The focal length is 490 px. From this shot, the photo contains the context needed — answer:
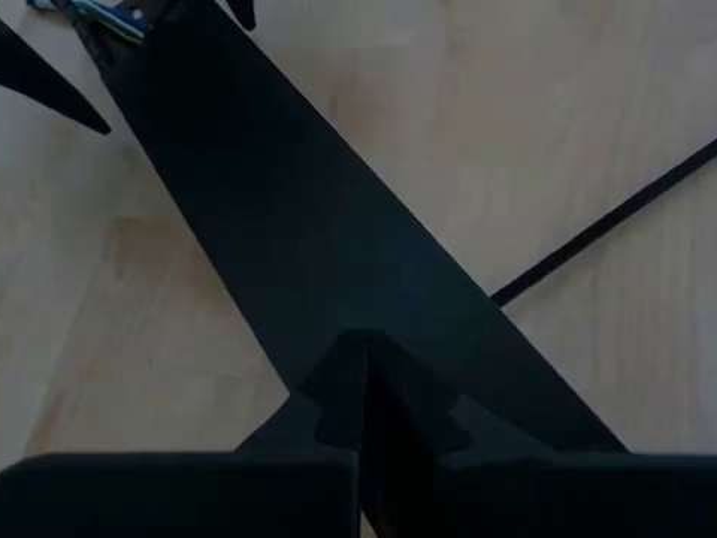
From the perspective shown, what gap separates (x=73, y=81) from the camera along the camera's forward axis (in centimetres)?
24.5

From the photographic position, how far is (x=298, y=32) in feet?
0.792

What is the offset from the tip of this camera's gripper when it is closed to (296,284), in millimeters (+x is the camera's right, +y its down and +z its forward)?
(-18, -15, 21)

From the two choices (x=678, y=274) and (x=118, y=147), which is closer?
(x=678, y=274)

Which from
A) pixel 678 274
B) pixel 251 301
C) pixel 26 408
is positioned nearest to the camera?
pixel 251 301

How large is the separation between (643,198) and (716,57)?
0.211ft

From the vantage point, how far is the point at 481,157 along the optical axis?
19.1 cm

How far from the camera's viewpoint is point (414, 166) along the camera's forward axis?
195 mm

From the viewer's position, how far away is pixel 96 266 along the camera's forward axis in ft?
0.668

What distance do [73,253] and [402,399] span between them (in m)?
0.194

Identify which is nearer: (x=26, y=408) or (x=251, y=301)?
(x=251, y=301)

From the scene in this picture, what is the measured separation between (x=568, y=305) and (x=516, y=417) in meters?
0.063

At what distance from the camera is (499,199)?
7.15 inches

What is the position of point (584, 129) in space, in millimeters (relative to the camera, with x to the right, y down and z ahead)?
(83, -52, 185)

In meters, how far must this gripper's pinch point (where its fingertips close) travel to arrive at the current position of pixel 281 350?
0.025

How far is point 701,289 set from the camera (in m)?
0.154

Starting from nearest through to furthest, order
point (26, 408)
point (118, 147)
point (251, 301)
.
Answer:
point (251, 301)
point (26, 408)
point (118, 147)

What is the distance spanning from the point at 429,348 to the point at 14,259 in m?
0.205

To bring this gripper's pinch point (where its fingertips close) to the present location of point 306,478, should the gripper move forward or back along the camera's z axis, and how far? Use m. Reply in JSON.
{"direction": "back", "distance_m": 0.076}

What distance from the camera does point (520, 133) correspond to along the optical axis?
0.192m

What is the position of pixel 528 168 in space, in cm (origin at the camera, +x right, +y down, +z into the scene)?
(6.2, -3.7, 18.5)

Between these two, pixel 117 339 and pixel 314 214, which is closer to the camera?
pixel 314 214

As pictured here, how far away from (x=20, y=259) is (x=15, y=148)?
7.2 cm

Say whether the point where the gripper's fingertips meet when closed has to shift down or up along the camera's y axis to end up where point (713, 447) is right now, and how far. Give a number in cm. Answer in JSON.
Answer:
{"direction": "down", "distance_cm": 2.9}

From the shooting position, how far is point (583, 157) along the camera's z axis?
7.13 inches

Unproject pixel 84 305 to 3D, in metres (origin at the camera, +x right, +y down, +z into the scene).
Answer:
(-0.117, 0.016, 0.196)

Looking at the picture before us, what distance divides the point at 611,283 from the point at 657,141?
5.7 centimetres
